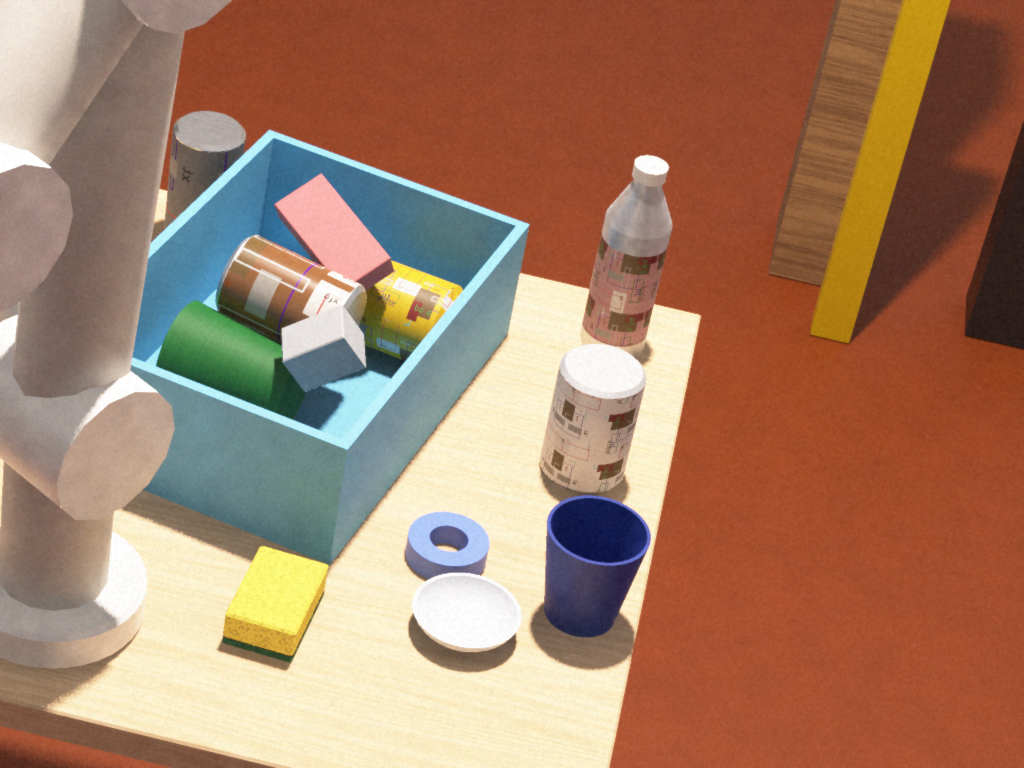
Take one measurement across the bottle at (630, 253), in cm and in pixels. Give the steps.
True size ≈ 5.9 cm
Endpoints: (599, 246), (663, 261)
Apparent size = √((663 − 599)² + (261 − 246)²) = 66 px
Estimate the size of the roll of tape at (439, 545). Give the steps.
True size ≈ 6.8 cm
Endpoints: (406, 545), (489, 545)
Apparent size = 489 − 406 = 83 px
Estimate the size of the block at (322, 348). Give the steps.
True size ≈ 6.9 cm
Endpoints: (284, 363), (361, 333)
Apparent size = √((361 − 284)² + (363 − 333)²) = 83 px
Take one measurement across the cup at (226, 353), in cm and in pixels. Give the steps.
True size ≈ 11.5 cm
Endpoints: (168, 330), (296, 381)
Apparent size = √((296 − 168)² + (381 − 330)²) = 138 px
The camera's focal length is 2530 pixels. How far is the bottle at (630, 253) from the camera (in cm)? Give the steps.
Distance = focal length × true size / apparent size = 2530 × 5.9 / 66 = 226.2 cm
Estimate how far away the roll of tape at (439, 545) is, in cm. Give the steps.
Distance = focal length × true size / apparent size = 2530 × 6.8 / 83 = 207.3 cm
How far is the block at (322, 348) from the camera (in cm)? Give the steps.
Distance = focal length × true size / apparent size = 2530 × 6.9 / 83 = 210.3 cm
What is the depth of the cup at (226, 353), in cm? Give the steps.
Distance = focal length × true size / apparent size = 2530 × 11.5 / 138 = 210.8 cm
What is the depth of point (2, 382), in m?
1.797
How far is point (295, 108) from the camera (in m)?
4.062
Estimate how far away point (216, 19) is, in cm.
424.8
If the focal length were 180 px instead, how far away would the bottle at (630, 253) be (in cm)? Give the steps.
Distance = focal length × true size / apparent size = 180 × 5.9 / 66 = 16.1 cm
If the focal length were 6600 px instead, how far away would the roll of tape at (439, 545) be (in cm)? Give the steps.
Distance = focal length × true size / apparent size = 6600 × 6.8 / 83 = 540.7 cm
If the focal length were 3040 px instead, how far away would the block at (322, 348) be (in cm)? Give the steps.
Distance = focal length × true size / apparent size = 3040 × 6.9 / 83 = 252.7 cm
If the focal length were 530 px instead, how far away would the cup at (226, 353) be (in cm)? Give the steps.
Distance = focal length × true size / apparent size = 530 × 11.5 / 138 = 44.2 cm
